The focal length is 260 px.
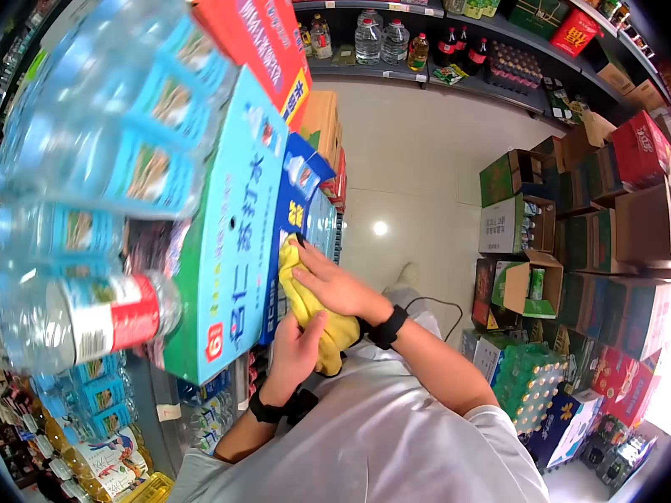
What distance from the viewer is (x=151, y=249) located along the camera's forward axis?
0.22 metres

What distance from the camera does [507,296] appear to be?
0.81m

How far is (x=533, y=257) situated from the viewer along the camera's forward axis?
0.81 metres

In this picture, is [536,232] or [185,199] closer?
[185,199]

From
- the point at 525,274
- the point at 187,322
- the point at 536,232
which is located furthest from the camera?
the point at 536,232

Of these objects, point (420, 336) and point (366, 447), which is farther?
point (420, 336)

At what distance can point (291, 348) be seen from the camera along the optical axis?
1.044ft

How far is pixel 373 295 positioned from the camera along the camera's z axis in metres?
0.38

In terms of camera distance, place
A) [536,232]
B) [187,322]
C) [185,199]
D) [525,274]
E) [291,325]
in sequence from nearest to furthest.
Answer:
[185,199] → [187,322] → [291,325] → [525,274] → [536,232]

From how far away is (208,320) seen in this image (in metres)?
0.23

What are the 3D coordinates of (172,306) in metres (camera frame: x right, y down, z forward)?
(-0.157, 0.054, 0.210)

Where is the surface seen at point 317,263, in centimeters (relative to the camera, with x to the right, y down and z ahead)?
(-2.8, 1.9, 40.0)

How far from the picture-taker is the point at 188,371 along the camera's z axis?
214 millimetres

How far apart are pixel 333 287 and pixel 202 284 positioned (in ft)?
0.65

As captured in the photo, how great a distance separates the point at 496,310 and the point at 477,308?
138 mm

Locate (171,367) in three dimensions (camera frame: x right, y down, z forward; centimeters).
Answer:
(-17.7, 12.8, 21.8)

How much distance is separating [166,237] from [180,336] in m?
0.10

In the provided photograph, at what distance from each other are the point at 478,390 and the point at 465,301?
1.18 m

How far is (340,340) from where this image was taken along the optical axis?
1.223 ft

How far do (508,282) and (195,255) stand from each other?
995 millimetres

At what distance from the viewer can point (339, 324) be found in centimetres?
36.6

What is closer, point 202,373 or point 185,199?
point 185,199

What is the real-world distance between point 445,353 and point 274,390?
248mm
